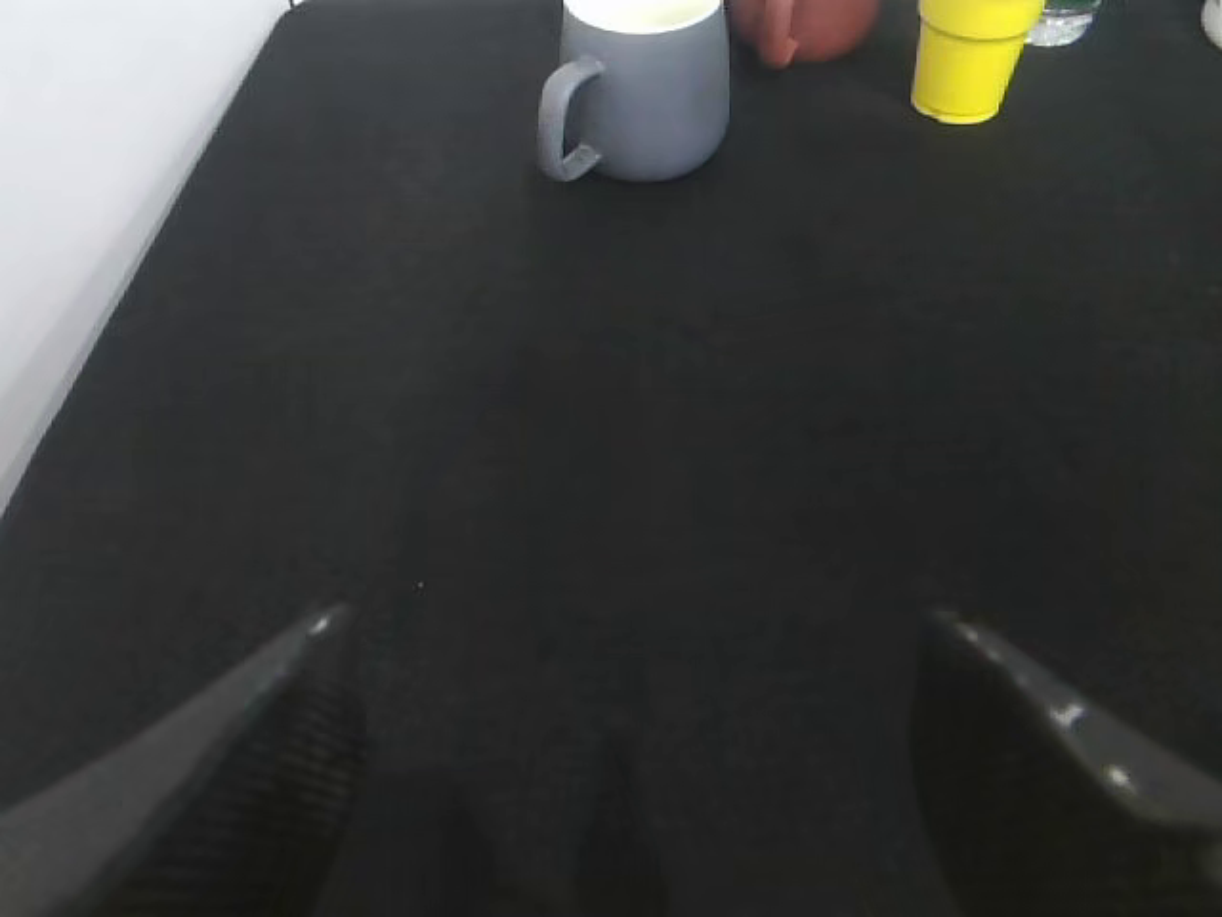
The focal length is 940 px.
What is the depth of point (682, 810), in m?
0.27
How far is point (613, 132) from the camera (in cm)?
46.9
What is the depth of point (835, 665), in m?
0.30
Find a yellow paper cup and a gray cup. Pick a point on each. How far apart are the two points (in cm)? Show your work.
Yellow paper cup: at (974, 39), depth ≈ 47.5 cm
Gray cup: at (638, 94), depth ≈ 45.4 cm
Difference in the image plane ≈ 17.3 cm
Depth difference = 47.5 − 45.4 = 2.1 cm
Total distance = √(difference in the image plane² + depth difference²) = √(17.3² + 2.1²) = 17.4 cm
